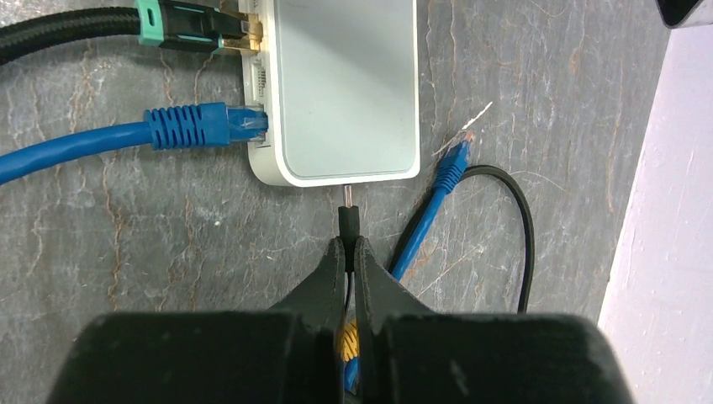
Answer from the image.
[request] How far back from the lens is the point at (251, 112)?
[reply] 11.7 centimetres
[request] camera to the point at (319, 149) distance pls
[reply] 12.8 centimetres
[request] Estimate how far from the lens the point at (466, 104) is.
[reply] 22.4 centimetres
